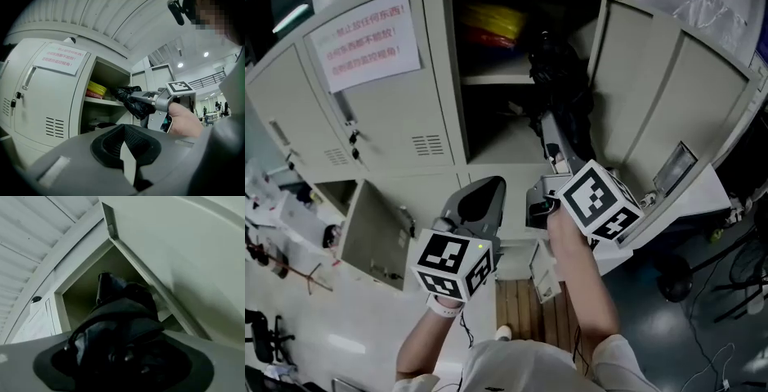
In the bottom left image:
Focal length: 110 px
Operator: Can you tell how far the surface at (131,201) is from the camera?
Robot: It's roughly 91 millimeters from the lens.
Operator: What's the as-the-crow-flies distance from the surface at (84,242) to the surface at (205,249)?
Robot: approx 1168 millimeters
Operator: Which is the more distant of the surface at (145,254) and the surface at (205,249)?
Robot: Looks like the surface at (145,254).
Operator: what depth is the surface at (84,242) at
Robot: I'd say 1002 millimeters.
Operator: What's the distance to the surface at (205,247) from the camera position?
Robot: It's about 58 millimeters away.
